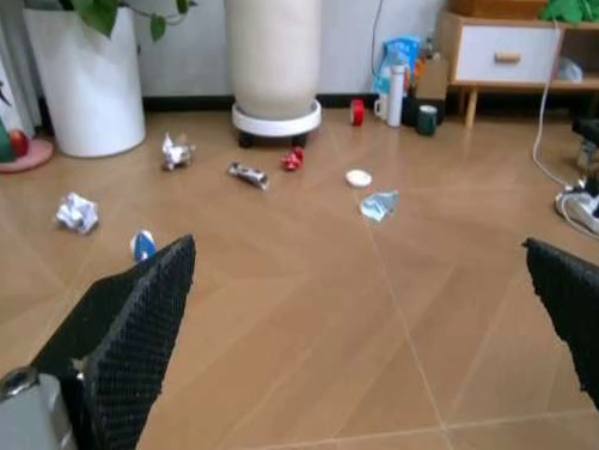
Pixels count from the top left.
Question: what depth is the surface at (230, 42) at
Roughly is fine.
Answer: It's 158 centimetres away.

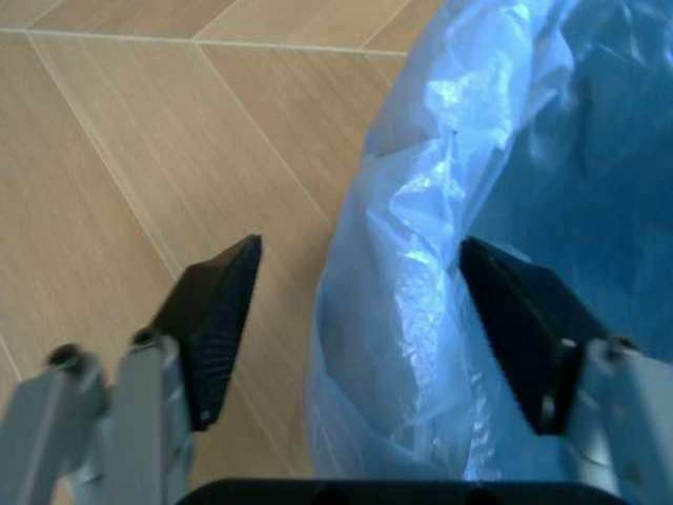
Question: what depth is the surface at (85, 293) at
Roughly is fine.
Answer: It's 30 centimetres away.

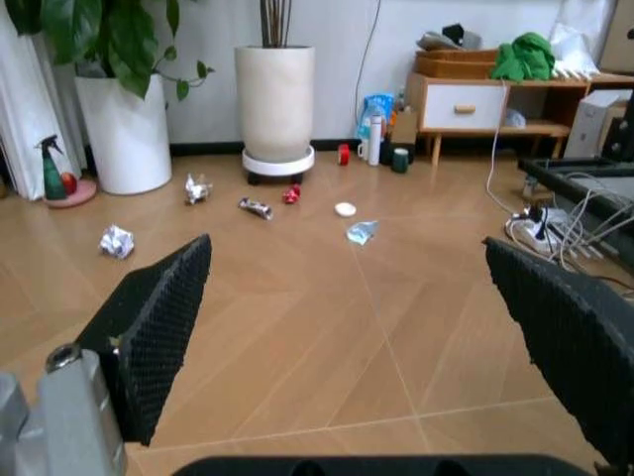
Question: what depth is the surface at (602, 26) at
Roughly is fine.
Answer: It's 203 centimetres away.

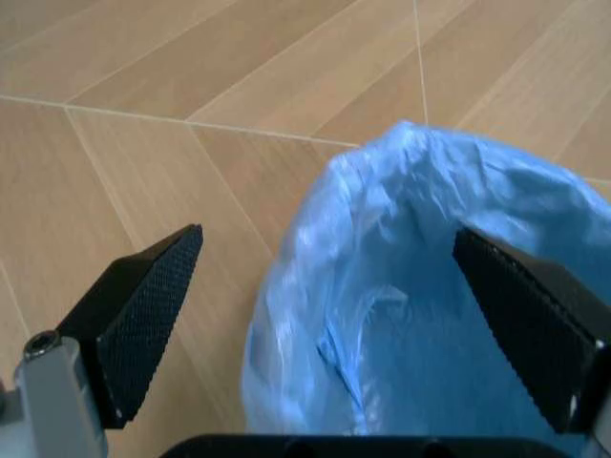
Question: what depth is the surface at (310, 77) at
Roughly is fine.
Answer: It's 53 centimetres away.

